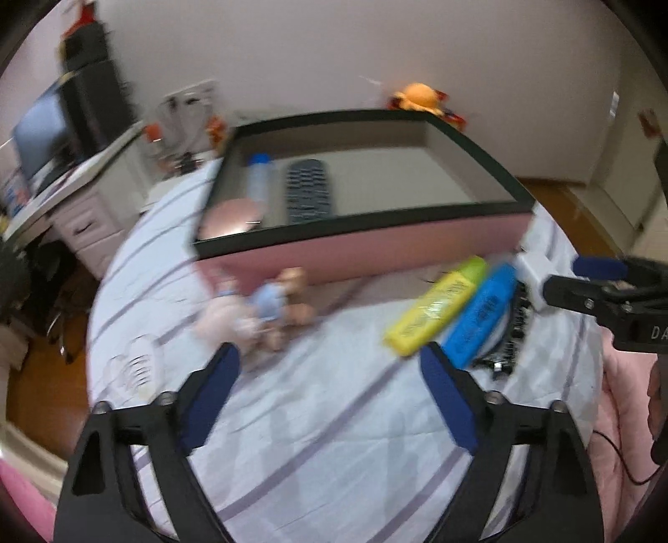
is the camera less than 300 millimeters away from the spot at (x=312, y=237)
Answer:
yep
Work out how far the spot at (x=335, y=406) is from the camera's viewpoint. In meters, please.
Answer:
The camera is 0.136 meters from the spot at (x=335, y=406).
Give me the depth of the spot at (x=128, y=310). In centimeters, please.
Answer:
The spot at (x=128, y=310) sits about 17.9 centimeters away.
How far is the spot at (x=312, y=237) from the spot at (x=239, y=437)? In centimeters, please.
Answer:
They're about 13.1 centimeters apart.
